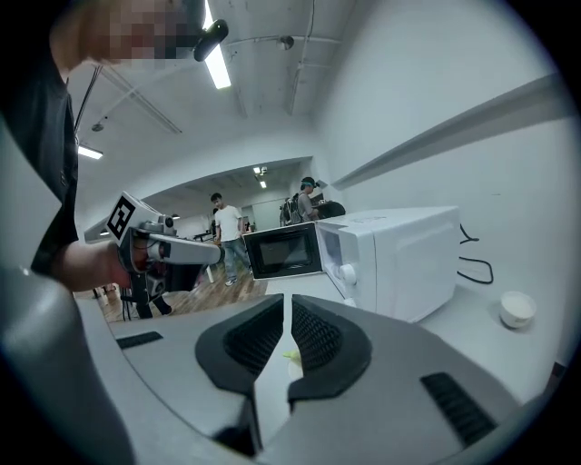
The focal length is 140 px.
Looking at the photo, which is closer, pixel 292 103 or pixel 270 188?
pixel 292 103

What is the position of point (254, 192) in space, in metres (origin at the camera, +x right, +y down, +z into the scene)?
(-1.119, -1.193, 4.376)

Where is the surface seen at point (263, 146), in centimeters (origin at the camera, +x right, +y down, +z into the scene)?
(-49.8, -163.8, 249.9)

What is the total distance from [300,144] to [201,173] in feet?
6.927

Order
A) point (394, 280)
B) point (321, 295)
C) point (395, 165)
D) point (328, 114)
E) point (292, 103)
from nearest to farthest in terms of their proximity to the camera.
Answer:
1. point (394, 280)
2. point (321, 295)
3. point (395, 165)
4. point (328, 114)
5. point (292, 103)

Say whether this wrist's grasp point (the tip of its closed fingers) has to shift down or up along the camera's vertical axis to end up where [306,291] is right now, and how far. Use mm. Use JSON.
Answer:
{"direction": "down", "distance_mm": 200}

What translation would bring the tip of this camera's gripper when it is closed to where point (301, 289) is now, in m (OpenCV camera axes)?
(0.062, 0.202, 0.436)

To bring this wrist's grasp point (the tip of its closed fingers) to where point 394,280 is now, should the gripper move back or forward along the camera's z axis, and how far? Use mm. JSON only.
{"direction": "forward", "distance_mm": 87}

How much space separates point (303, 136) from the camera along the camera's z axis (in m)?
2.517

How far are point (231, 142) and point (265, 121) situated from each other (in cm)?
82.3

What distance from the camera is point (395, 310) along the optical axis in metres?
0.201

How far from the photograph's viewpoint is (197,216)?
12.944 feet

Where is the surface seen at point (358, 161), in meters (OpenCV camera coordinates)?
(0.888, -0.857, 1.544)

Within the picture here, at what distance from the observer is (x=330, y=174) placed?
243.6 cm

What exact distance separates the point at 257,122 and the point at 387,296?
10.868ft

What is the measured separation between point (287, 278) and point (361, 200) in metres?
1.768

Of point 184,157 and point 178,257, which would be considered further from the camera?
point 184,157

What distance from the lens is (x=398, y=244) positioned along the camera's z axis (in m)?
0.187

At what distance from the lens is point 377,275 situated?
19.2cm

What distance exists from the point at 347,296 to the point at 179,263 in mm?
308

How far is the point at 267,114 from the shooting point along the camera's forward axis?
2.394 meters

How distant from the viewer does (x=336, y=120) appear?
5.485 ft

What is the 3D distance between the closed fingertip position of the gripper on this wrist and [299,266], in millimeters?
557

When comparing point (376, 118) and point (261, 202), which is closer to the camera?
point (376, 118)

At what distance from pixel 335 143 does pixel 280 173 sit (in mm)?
2622

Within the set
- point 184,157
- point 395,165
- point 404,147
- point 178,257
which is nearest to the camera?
point 178,257

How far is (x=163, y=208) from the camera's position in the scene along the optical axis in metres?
3.705
